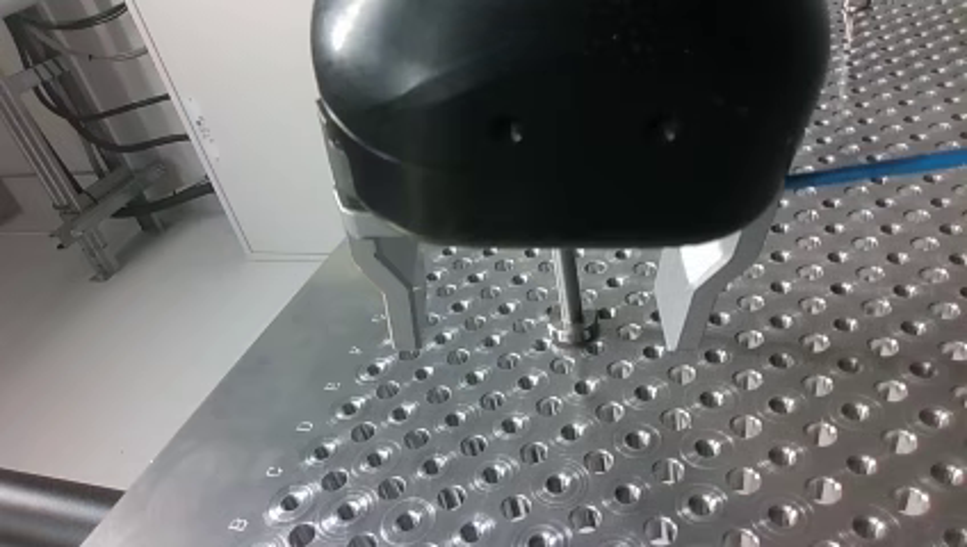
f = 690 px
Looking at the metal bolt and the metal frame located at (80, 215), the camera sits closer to the metal bolt.
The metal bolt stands 3.6cm high.
